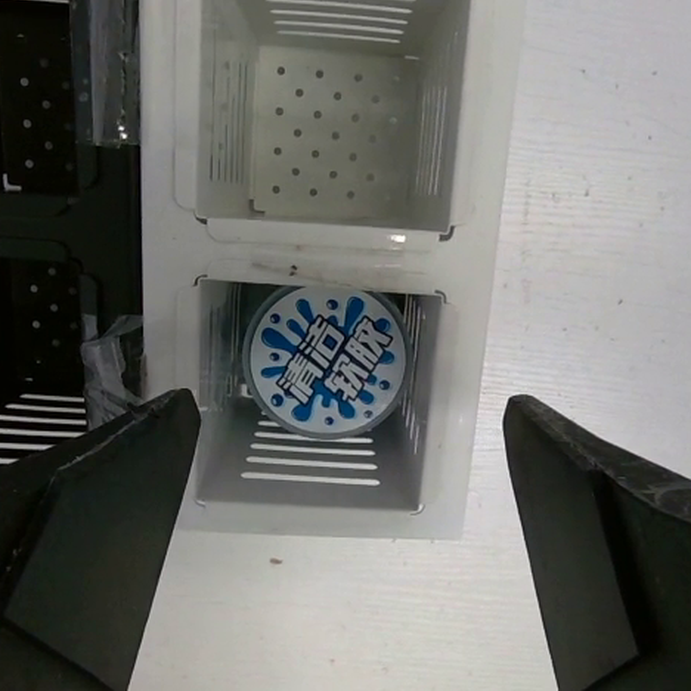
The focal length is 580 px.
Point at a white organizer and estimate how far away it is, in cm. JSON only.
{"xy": [344, 107], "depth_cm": 26.9}
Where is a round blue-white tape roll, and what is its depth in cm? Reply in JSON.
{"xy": [328, 352], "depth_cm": 21.6}
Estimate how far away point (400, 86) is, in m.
0.269
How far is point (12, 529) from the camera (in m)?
0.076
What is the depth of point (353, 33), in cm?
22.2
